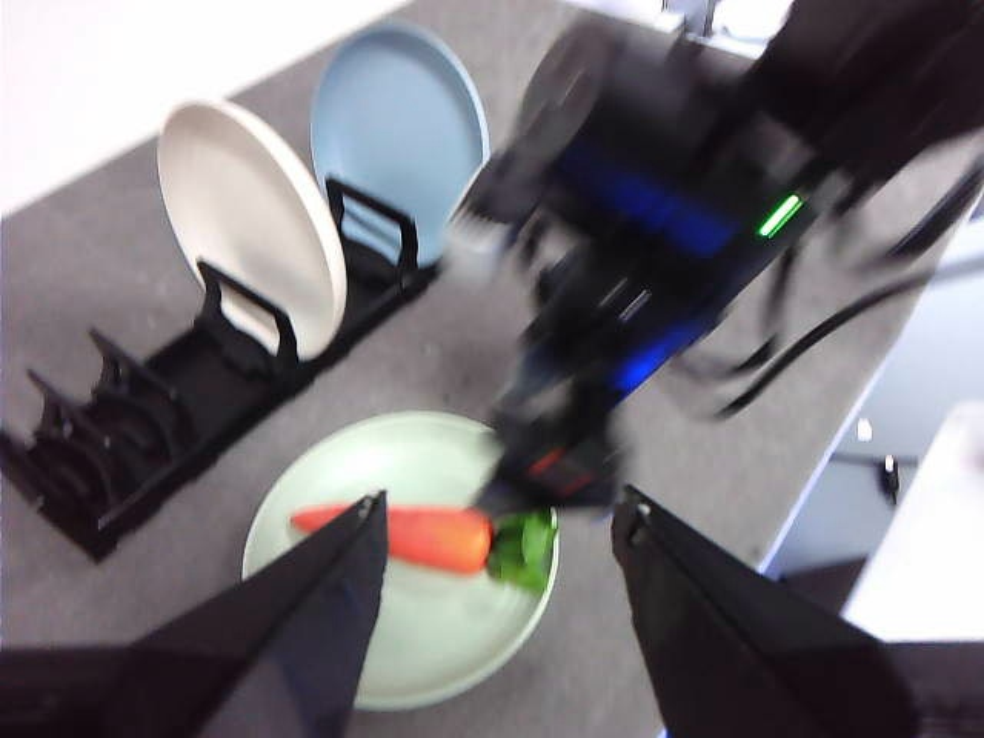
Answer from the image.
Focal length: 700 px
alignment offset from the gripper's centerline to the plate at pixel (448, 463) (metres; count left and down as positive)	[+0.04, +0.17]
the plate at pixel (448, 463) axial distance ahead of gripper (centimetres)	34
